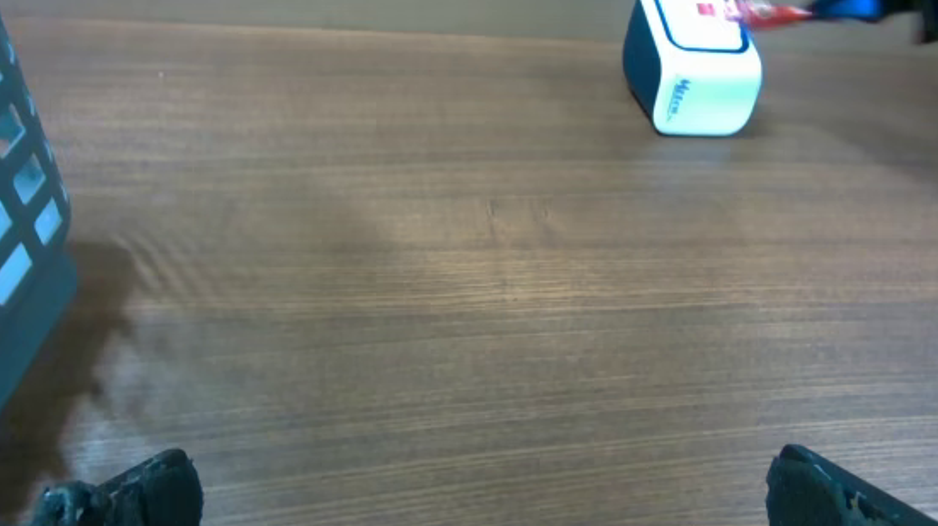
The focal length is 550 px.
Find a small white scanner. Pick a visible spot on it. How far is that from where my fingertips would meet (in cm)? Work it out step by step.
Where the fingertips would meet: pixel (483, 479), depth ≈ 9.5 cm
Small white scanner: pixel (692, 62), depth ≈ 43.0 cm
Forward = object depth - fingertip depth = 43.0 - 9.5 = 33.5 cm
Right of the fingertips ≈ 16.0 cm
Down from the fingertips ≈ -20.7 cm
Straight-line distance = sqrt(forward^2 + right^2 + down^2) = sqrt(33.5^2 + 16.0^2 + (-20.7)^2) = 42.5 cm
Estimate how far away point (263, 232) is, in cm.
33.1
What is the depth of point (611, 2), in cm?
57.3
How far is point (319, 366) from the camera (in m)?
0.267
